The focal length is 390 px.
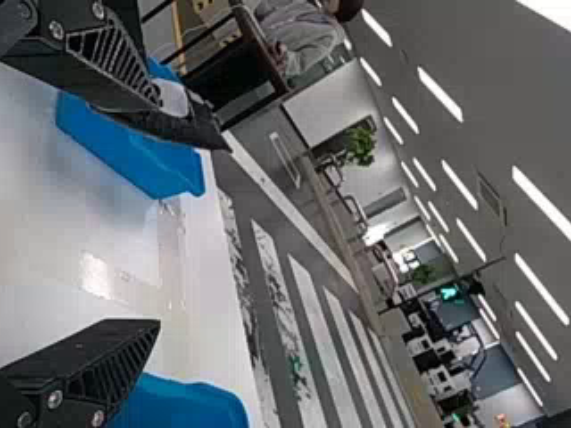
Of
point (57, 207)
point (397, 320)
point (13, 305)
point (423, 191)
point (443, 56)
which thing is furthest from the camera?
point (423, 191)

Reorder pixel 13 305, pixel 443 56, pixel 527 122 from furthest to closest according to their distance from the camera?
pixel 443 56 > pixel 527 122 > pixel 13 305

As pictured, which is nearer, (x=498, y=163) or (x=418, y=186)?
(x=498, y=163)

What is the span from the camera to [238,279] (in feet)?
8.83

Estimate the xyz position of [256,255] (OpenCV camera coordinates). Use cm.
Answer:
(-24.3, 34.8, 324.1)

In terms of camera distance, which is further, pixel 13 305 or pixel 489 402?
pixel 489 402

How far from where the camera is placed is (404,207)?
26.259 feet

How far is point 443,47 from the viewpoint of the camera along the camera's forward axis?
462.0 centimetres

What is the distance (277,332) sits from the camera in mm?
2813

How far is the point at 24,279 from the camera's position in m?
0.35

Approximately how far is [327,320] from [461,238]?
4.70 meters

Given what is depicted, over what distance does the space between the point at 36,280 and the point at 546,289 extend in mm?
6521

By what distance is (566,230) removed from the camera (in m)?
3.90

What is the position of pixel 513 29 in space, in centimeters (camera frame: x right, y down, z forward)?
(190.1, -154.7, 314.2)

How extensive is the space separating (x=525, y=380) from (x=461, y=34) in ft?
24.69

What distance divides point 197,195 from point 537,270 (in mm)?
6185

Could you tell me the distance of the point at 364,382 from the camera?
422.9cm

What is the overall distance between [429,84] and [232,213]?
12.805 feet

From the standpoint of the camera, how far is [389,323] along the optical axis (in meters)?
6.93

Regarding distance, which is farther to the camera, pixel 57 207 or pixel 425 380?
pixel 425 380

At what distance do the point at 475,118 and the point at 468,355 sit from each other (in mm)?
5844

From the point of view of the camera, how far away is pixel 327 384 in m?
3.15

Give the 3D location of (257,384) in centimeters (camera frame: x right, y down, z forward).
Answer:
(-15.6, 96.7, 220.1)
